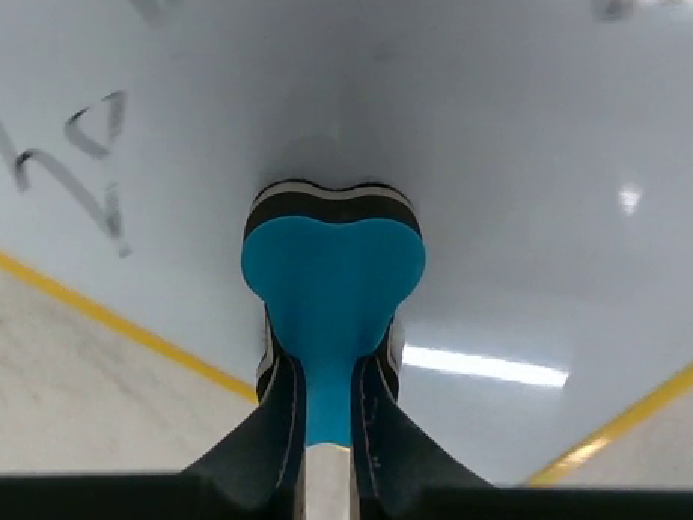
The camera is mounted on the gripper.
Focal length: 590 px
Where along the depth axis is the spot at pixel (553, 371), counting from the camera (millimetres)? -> Roughly 162 mm from the viewpoint.
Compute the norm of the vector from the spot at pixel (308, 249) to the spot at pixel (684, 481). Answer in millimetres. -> It's about 141 mm.
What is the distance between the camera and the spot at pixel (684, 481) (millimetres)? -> Approximately 177 mm.
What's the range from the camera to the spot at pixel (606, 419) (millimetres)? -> About 168 mm from the camera.
